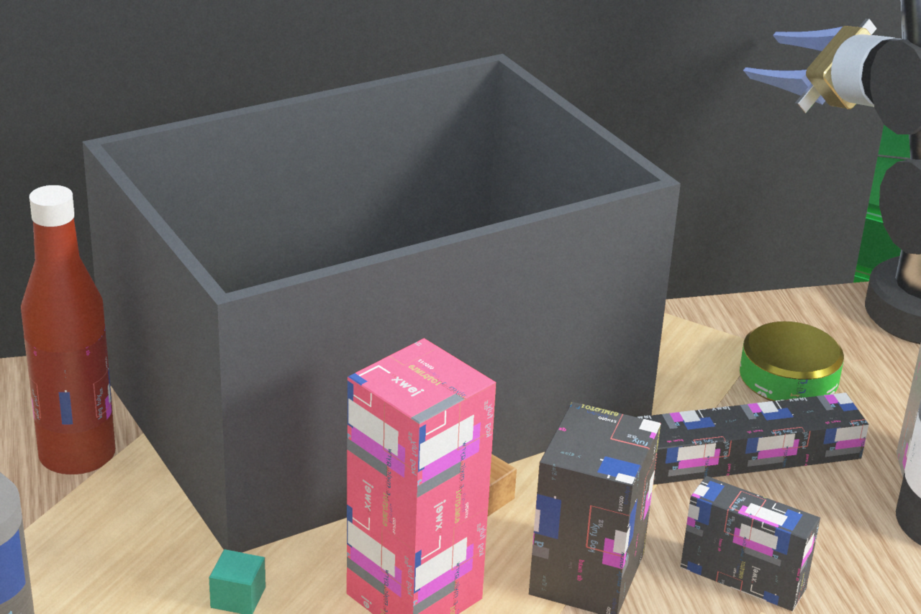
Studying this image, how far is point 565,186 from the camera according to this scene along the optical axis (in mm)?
1434

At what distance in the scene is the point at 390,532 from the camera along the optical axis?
1.16 metres

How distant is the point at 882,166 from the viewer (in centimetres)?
237.5

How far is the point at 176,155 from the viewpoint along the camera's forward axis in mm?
1361

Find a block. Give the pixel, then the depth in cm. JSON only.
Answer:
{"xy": [237, 582], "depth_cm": 119.1}

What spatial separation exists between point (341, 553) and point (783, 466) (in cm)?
36.5

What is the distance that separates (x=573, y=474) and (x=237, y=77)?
67.0 cm

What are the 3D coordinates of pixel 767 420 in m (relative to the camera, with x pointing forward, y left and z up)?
(1.364, -0.244, -0.091)

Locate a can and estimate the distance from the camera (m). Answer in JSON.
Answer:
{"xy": [791, 361], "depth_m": 1.439}

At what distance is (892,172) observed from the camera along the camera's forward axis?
1.50 m

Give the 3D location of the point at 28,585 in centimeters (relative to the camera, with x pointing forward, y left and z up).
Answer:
(115.7, 29.1, -18.8)

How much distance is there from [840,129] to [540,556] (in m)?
0.82

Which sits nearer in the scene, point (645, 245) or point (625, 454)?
point (625, 454)

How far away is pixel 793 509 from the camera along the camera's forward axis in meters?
1.22

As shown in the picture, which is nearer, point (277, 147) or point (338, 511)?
point (338, 511)

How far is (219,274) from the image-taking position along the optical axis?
56.69 inches

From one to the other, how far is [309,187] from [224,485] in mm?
319

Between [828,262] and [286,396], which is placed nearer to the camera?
[286,396]

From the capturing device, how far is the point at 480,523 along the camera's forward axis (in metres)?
1.19
